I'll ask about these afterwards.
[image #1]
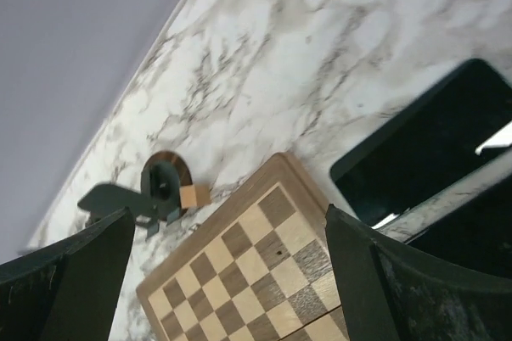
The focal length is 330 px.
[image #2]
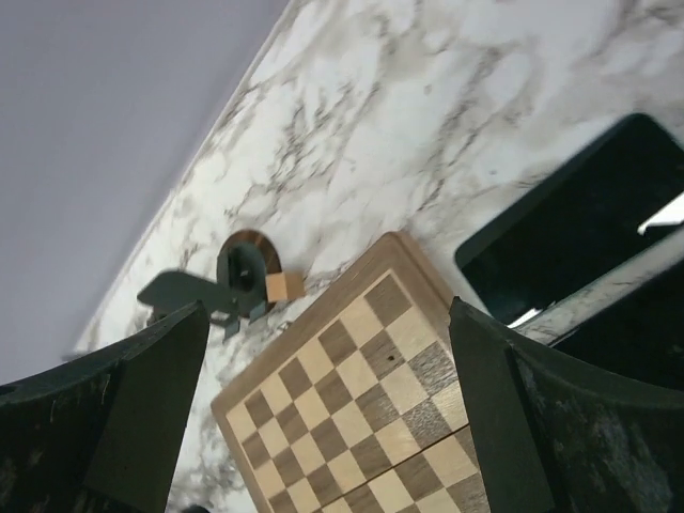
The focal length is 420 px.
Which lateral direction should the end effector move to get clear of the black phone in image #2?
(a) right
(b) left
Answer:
(b) left
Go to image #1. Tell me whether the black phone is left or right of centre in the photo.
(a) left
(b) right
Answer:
(b) right
